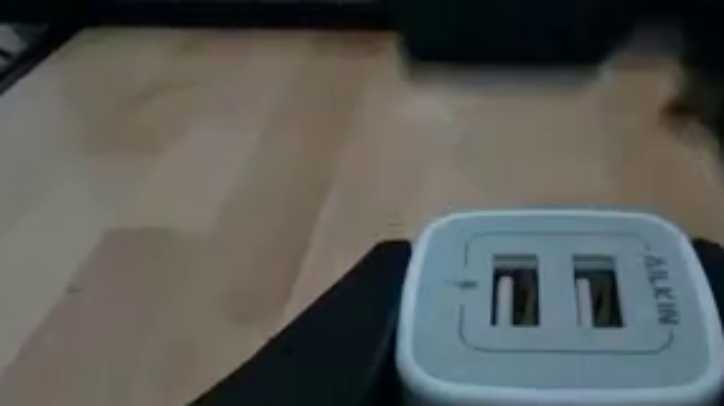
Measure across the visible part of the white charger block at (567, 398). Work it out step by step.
Physical size ≈ 2.8 cm
Edges: (402, 398), (722, 398)
Size in the image = 722 - 402 = 320 px
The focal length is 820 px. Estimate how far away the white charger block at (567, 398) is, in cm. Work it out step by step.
Distance from the camera = focal length × physical size / size in the image = 820 × 2.8 / 320 = 7.2 cm
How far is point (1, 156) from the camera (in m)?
0.381
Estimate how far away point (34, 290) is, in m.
0.298
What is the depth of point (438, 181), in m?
0.363
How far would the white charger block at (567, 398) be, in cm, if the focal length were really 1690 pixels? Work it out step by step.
Distance from the camera = focal length × physical size / size in the image = 1690 × 2.8 / 320 = 14.8 cm
